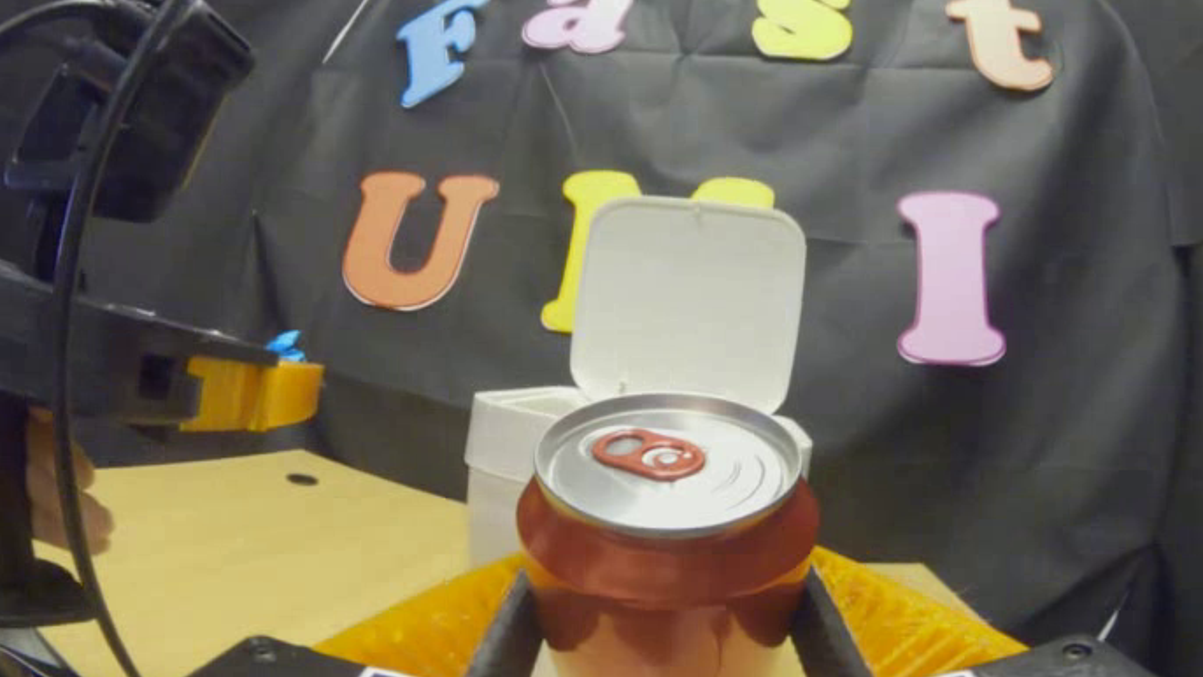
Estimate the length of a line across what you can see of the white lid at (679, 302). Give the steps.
Real span ≈ 19.5 cm
Edge pixels: (578, 292), (799, 314)
Span in the image = √((799 - 578)² + (314 - 292)²) = 222 px
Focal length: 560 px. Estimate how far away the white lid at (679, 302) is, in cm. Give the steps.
Depth = focal length × real span / span in the image = 560 × 19.5 / 222 = 49.2 cm
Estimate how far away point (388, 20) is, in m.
1.132
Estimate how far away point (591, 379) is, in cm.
49.1
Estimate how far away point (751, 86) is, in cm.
94.3
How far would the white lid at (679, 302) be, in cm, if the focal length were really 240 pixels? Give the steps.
Depth = focal length × real span / span in the image = 240 × 19.5 / 222 = 21.1 cm
